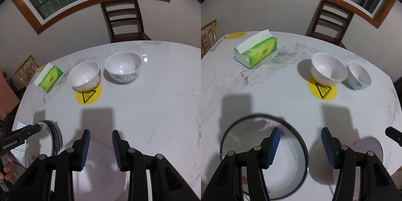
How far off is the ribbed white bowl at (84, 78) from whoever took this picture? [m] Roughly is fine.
0.36 meters
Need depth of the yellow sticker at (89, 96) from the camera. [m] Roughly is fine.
0.32 meters
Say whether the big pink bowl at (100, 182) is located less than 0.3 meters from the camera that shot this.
yep
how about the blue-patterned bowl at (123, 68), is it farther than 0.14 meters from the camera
yep
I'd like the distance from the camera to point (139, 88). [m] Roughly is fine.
0.27 meters
